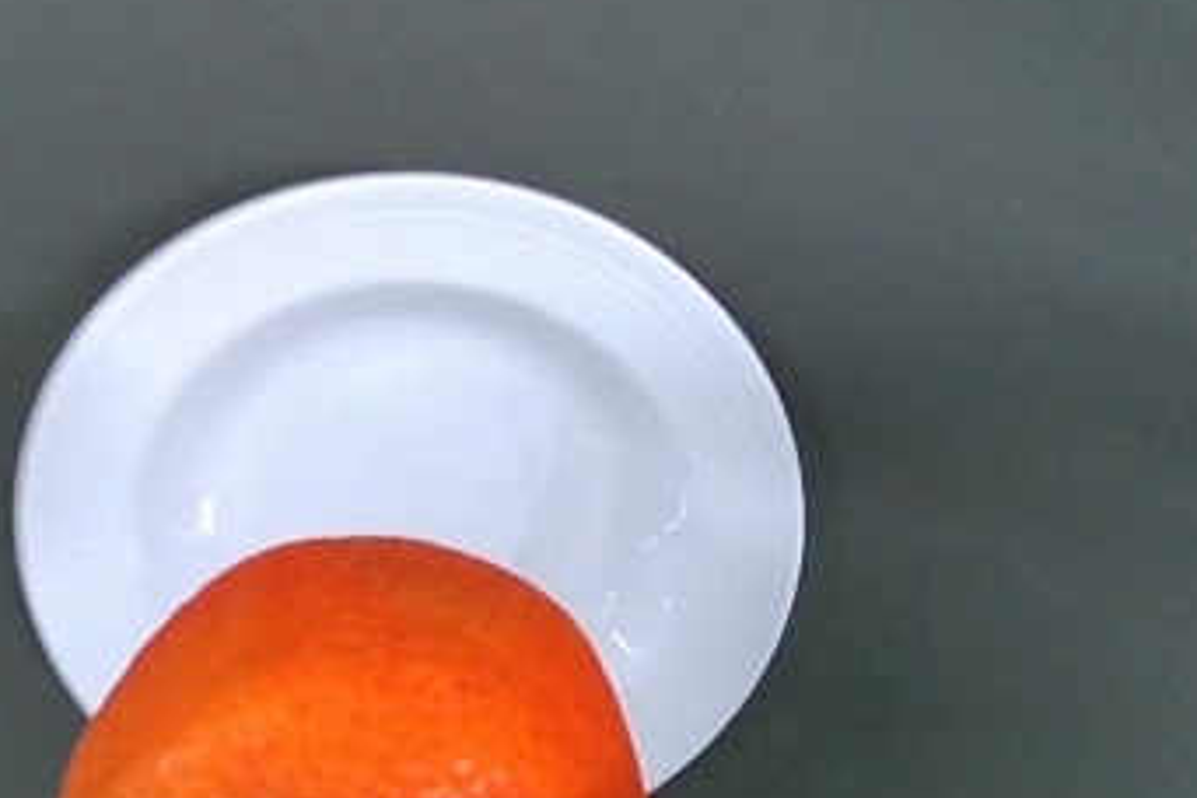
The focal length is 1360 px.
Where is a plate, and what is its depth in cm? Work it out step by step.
Position in the image: (428, 355)
Edge pixels: (33, 412), (803, 513)
Size in pixels = sqrt((803 - 33)^2 + (513 - 412)^2) = 777 px
Real size: about 21.3 cm
Distance = focal length * real size / size in pixels = 1360 * 21.3 / 777 = 37.3 cm
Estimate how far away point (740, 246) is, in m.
0.380
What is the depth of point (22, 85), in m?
0.362
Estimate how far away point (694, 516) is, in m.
0.387
